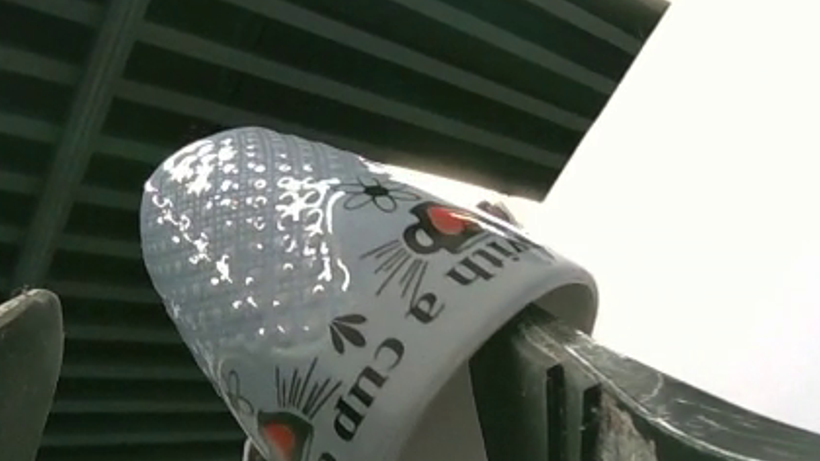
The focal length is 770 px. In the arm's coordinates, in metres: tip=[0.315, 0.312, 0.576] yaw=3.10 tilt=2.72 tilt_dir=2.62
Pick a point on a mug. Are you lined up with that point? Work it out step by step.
Mug: at (330, 292)
Spot straight below the gripper: (325, 414)
Offset right in the picture ≈ 0.006 m
Offset up in the picture ≈ -0.015 m, after correcting for the viewing angle (in raw pixels, the point is above the landing spot)
Picture right, in the arm's axes = (cos(yaw), sin(yaw)) = (cos(3.10), sin(3.10)) = (-0.999, 0.042)
Picture up, in the arm's axes = (-sin(yaw), cos(yaw)) = (-0.042, -0.999)
Move = offset right × picture right + offset up × picture up = 0.006 × (-0.999, 0.042) + (-0.015) × (-0.042, -0.999) = (-0.005, 0.015) m
Target = tip + move = (0.315, 0.312) + (-0.005, 0.015) = (0.310, 0.327) m
Distance to move = √((-0.005)² + 0.015²) = 0.016 m
Lined up (within 0.02 m)? 0.016 < 0.02, so yes
